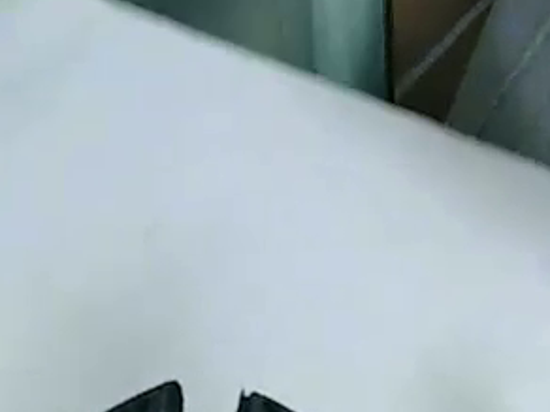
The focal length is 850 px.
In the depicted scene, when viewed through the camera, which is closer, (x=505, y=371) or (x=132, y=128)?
(x=505, y=371)

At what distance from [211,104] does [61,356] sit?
194 mm

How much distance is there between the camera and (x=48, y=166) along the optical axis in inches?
20.68

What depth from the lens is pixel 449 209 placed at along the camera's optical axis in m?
0.46

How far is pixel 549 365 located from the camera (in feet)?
1.31

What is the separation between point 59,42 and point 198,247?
0.23 m

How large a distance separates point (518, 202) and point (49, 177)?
275 mm

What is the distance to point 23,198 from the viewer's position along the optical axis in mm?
509

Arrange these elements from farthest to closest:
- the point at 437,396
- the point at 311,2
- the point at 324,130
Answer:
the point at 311,2 → the point at 324,130 → the point at 437,396

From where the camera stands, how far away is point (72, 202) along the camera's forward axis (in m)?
0.50

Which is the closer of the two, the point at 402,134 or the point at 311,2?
the point at 402,134

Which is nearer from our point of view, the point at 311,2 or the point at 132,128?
the point at 132,128

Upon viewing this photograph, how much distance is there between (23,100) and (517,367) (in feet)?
1.18

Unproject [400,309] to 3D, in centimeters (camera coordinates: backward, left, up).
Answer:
(-42.7, -6.3, -5.2)

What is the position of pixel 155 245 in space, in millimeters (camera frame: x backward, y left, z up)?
(-472, 67, -22)

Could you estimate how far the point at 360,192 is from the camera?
18.88 inches

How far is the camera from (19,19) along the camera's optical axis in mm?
634

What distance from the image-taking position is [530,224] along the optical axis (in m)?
0.45

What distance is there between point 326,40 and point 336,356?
72.8cm

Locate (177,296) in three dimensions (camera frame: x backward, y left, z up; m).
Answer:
(-0.447, 0.052, -0.048)

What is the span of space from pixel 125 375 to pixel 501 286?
0.20m

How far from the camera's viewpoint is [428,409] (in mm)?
390

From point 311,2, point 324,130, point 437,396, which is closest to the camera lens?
point 437,396
